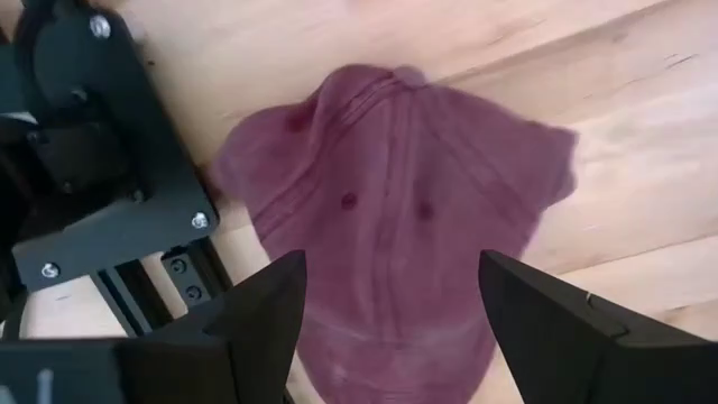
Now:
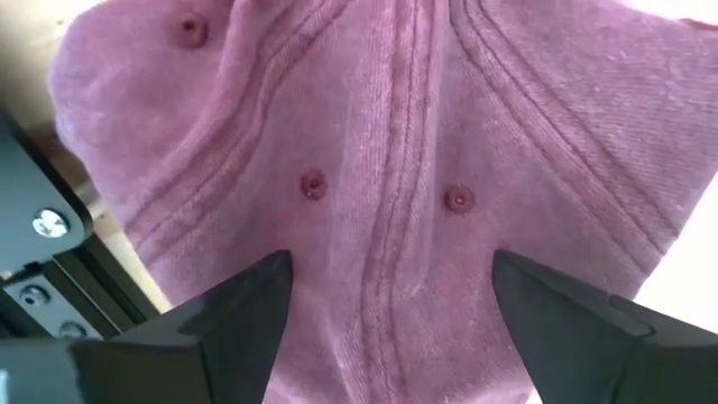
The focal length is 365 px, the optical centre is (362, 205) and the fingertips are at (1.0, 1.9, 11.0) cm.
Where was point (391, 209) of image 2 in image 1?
[389, 214]
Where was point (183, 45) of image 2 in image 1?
[291, 130]
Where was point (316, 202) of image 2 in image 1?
[350, 210]
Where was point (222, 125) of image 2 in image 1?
[307, 169]
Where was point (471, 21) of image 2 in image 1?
[435, 118]
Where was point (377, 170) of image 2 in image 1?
[381, 198]
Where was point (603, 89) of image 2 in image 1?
[502, 152]
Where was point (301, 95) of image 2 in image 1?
[343, 155]
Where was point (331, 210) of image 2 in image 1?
[357, 214]
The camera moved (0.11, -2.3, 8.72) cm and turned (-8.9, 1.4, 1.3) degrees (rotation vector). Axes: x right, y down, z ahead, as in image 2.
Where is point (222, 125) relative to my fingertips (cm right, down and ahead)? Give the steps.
Same point in image 1: (307, 169)
Lens distortion: small
Without the rotation = (307, 169) rotated by (8.9, -1.4, -1.3) degrees = (295, 112)
Shift in x = 295 − 222 = 73 px
Pixels from centre = 295 − 362 = -67 px
Depth = (focal length × move right − pixels from centre × move ahead) ÷ shift = (365 × 0.11 − (-67) × 8.72) ÷ 73 = (40.15 − (-584.24)) ÷ 73 = 624.39 ÷ 73 = 8.6 cm
Right of the camera = (x − centre x) × depth ÷ focal length = (222 − 362) × 8.6 ÷ 365 = -3.3 cm
Down from the camera = (y − centre y) × depth ÷ focal length = (125 − 205) × 8.6 ÷ 365 = -1.9 cm
Offset = (right, down, depth) − fingertips = (-3.3, -1.9, 8.6) − (1.0, 1.9, 11.0) = (-4.3, -3.8, -2.4) cm
Is that point where the fingertips would close? no
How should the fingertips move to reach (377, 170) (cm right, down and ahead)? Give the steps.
Same point in image 1: (381, 198)
Lens distortion: small
Without the rotation = (381, 198) rotated by (8.9, -1.4, -1.3) degrees = (371, 140)
Shift in y = 140 − 170 = -30 px
Pixels from centre = 140 − 205 = -65 px
Depth = (focal length × move down − pixels from centre × move ahead) ÷ shift = (365 × (-2.3) − (-65) × 8.72) ÷ (-30) = (-839.5 − (-566.8)) ÷ (-30) = -272.7 ÷ (-30) = 9.1 cm
Right of the camera = (x − centre x) × depth ÷ focal length = (377 − 362) × 9.1 ÷ 365 = 0.4 cm
Down from the camera = (y − centre y) × depth ÷ focal length = (170 − 205) × 9.1 ÷ 365 = -0.9 cm
Offset = (right, down, depth) − fingertips = (0.4, -0.9, 9.1) − (1.0, 1.9, 11.0) = (-0.6, -2.8, -1.9) cm
Is that point where the fingertips would close? no
